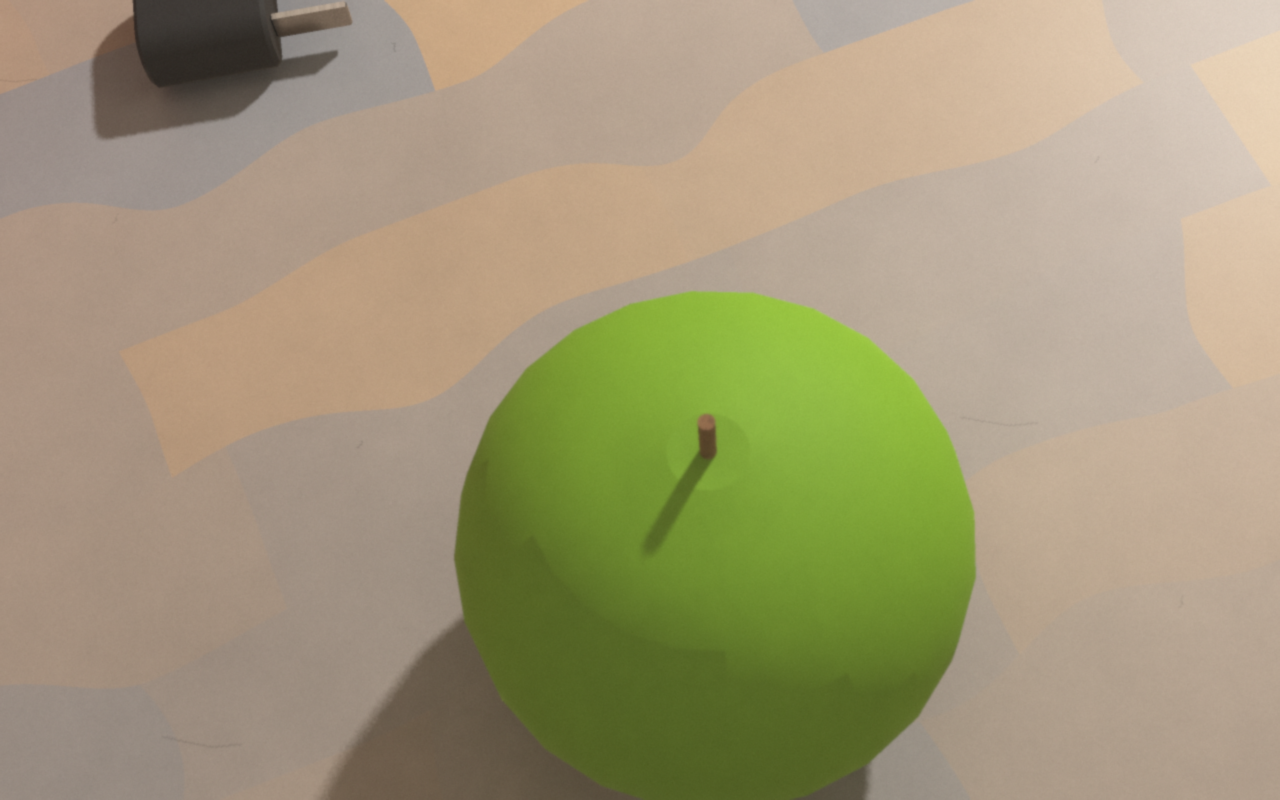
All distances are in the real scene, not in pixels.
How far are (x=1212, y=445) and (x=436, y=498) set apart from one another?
147 millimetres

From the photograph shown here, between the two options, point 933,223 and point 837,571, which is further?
point 933,223

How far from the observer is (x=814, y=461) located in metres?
0.253

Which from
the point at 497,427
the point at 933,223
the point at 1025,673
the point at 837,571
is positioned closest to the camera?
the point at 837,571

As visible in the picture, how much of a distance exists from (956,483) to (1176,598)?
73mm

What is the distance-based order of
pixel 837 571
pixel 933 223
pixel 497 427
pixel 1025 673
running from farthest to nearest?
1. pixel 933 223
2. pixel 1025 673
3. pixel 497 427
4. pixel 837 571

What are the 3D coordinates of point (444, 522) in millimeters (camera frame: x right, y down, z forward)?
(-37, 23, 334)

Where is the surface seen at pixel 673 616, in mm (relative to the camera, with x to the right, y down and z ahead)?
(5, 31, 248)

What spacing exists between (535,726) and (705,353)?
0.063 metres

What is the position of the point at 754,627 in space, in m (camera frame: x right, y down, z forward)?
(0.016, 0.032, 0.247)

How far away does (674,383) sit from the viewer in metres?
0.259

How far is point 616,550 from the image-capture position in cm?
25.0

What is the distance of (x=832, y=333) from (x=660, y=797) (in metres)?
0.076

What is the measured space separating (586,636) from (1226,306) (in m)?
0.161

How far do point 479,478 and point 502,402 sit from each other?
16 mm

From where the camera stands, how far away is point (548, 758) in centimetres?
31.3

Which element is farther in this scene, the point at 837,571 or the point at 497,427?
the point at 497,427

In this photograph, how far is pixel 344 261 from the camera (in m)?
0.360

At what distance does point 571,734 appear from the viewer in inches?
10.39

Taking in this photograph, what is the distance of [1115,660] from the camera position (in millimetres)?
315

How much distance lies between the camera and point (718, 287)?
13.86 inches

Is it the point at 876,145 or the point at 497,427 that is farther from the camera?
the point at 876,145

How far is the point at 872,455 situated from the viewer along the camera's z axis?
25.7 centimetres
